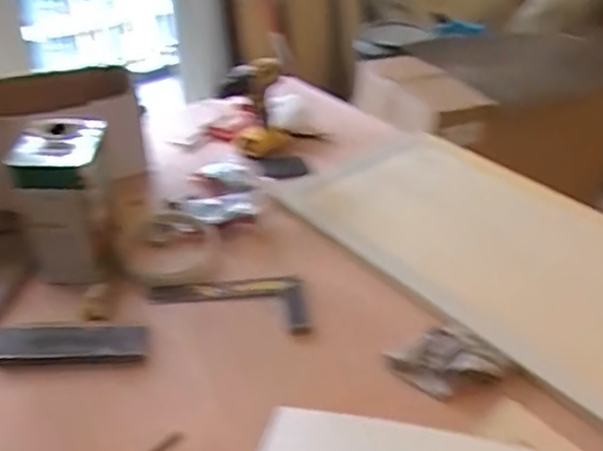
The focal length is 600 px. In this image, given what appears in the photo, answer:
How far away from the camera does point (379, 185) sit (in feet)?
4.046

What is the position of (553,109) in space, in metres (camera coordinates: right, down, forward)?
(0.798, -0.368, 1.895)

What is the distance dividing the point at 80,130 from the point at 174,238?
0.914 ft

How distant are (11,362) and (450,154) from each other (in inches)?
35.78

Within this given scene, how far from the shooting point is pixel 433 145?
50.45 inches

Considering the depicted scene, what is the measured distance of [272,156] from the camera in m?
1.378

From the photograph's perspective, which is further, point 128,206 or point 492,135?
point 492,135

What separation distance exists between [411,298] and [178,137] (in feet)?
2.527

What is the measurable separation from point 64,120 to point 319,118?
0.582m

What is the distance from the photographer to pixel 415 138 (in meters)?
1.357

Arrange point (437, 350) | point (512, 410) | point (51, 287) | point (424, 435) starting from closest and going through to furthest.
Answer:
1. point (424, 435)
2. point (512, 410)
3. point (437, 350)
4. point (51, 287)

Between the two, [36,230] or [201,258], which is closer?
[36,230]

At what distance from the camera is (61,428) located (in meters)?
0.940

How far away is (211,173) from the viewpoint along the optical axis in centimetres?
127.8

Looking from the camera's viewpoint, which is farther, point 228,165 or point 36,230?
point 228,165

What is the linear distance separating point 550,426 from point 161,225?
2.449 feet

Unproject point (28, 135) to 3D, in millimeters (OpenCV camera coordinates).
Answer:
(-427, -141, 939)

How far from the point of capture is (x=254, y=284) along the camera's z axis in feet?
3.305

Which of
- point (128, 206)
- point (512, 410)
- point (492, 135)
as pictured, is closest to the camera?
point (512, 410)

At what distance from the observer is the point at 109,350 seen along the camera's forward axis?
86.6cm

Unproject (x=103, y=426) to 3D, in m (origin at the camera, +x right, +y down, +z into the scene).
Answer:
(-0.313, 0.318, 0.943)

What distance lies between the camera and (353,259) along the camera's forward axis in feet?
3.410

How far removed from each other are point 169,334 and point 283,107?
2.511 ft
